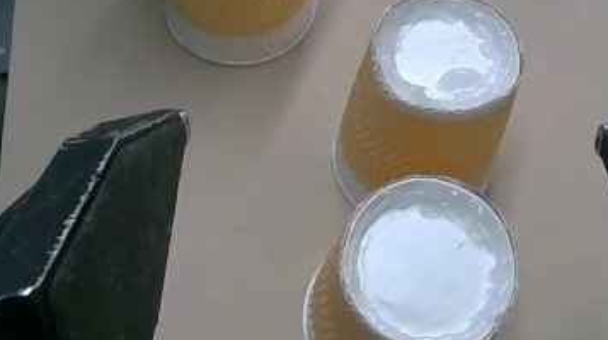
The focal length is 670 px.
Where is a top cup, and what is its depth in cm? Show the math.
Position in the image: (441, 70)
Opposite edges: (355, 80), (505, 128)
Size in pixels = sqrt((505 - 355)^2 + (128 - 80)^2) = 157 px
True size: about 5.7 cm
Distance = focal length * true size / size in pixels = 670 * 5.7 / 157 = 24.3 cm
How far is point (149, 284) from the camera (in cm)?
8.3
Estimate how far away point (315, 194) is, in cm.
29.2
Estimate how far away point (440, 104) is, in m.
0.221
